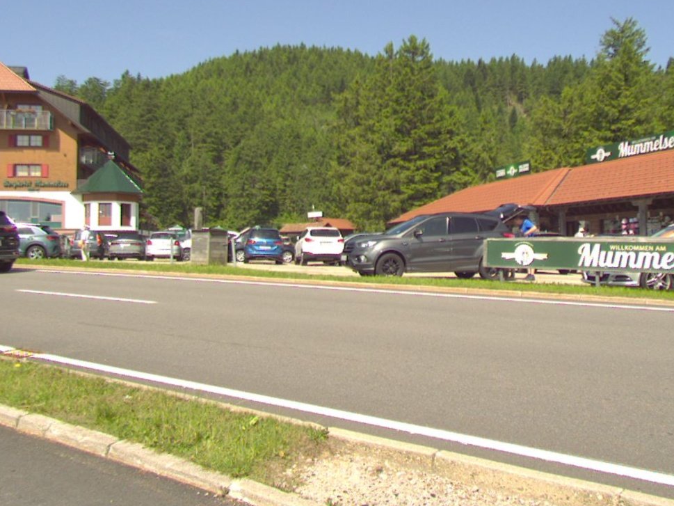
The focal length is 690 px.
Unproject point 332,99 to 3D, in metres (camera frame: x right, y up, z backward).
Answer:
(-0.36, 16.28, -74.75)

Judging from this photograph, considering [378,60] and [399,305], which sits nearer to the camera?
[399,305]

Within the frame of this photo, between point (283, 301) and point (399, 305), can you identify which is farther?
point (283, 301)

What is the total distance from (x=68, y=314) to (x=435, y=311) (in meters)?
5.22

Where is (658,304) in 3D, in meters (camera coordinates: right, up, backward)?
(4.87, -0.75, -10.37)

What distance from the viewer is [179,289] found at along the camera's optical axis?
1379 cm

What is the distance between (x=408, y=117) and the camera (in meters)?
64.8

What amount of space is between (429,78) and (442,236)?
5209 centimetres

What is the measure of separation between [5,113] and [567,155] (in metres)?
56.6

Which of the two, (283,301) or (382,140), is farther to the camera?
(382,140)

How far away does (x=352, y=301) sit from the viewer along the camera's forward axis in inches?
446

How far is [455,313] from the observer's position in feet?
32.1

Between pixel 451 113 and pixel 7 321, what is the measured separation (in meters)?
64.7

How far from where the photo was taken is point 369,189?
64.3 metres

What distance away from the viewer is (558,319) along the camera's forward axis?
358 inches

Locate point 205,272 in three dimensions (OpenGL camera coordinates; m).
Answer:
(-3.05, -0.43, -16.46)

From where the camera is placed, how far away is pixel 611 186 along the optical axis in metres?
35.9

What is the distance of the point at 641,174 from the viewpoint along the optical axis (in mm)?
35556

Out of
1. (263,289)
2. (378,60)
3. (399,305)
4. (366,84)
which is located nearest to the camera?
(399,305)

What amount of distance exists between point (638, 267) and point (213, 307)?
22.9 ft

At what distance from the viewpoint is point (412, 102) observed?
215 ft

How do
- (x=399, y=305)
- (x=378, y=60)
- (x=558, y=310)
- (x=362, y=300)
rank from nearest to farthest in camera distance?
(x=558, y=310) < (x=399, y=305) < (x=362, y=300) < (x=378, y=60)

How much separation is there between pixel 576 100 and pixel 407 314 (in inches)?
2708
